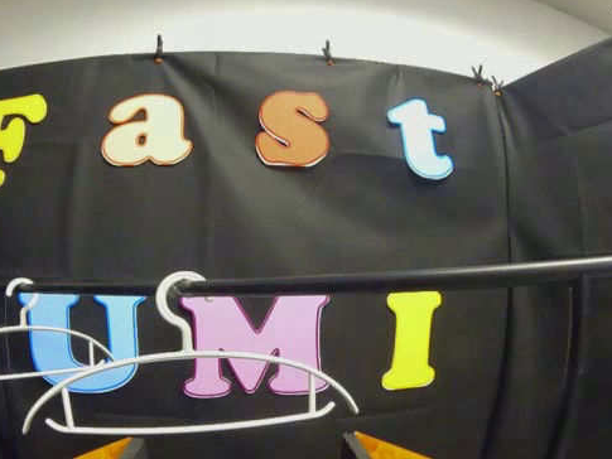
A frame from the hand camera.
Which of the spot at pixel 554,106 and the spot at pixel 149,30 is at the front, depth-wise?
spot at pixel 554,106

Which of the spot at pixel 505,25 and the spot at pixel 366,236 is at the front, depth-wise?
spot at pixel 366,236

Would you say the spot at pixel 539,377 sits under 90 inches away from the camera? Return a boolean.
True

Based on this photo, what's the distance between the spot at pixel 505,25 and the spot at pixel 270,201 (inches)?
76.3

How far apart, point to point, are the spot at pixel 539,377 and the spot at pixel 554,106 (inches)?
36.6

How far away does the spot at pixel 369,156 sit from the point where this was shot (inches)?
42.6

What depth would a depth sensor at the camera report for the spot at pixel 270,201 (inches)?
38.6

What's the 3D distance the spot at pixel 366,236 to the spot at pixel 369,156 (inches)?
9.8

